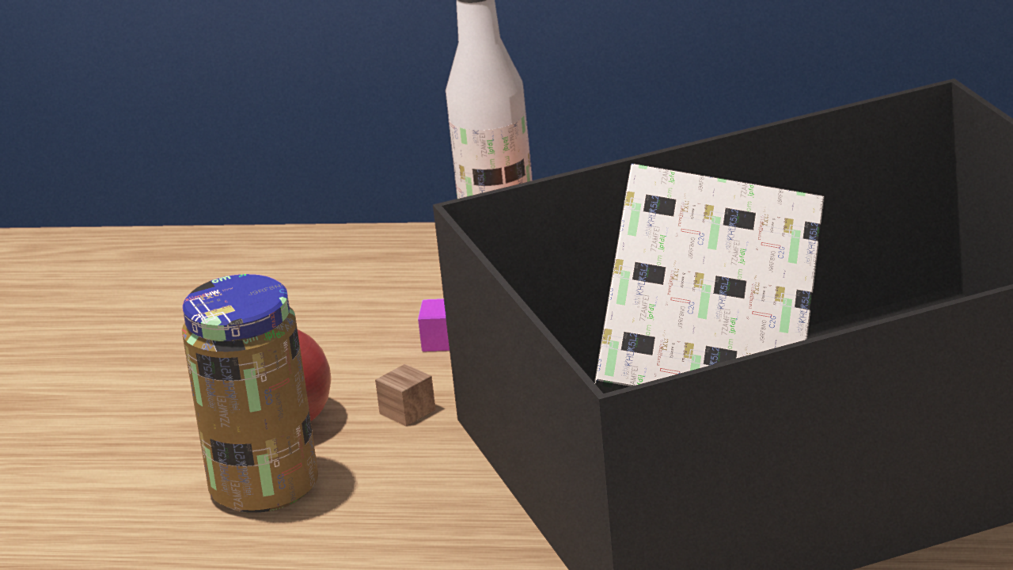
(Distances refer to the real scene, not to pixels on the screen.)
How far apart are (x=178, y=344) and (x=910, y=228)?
0.559m

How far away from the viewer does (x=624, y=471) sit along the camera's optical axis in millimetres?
1564

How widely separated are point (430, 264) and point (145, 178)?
0.456 m

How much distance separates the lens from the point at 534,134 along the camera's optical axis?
7.739ft

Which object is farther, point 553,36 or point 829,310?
point 553,36

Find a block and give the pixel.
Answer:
(405, 394)

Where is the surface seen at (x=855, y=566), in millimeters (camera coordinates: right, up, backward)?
(220, -177, -1657)

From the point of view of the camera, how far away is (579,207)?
5.992 ft

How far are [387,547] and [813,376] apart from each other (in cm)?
32.3

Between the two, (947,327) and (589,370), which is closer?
(947,327)

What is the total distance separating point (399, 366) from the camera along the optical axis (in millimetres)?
1946

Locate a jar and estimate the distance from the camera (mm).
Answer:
(249, 393), 1733 mm

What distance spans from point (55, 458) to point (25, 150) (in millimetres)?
640

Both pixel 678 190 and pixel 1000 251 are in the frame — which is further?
pixel 1000 251

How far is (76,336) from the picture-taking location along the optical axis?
203.4cm

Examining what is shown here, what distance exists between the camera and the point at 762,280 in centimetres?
168.4

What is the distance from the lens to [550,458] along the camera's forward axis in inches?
65.54

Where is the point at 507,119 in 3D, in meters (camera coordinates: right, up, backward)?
(0.001, 0.127, -2.030)

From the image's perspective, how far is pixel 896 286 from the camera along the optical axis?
1.951 m
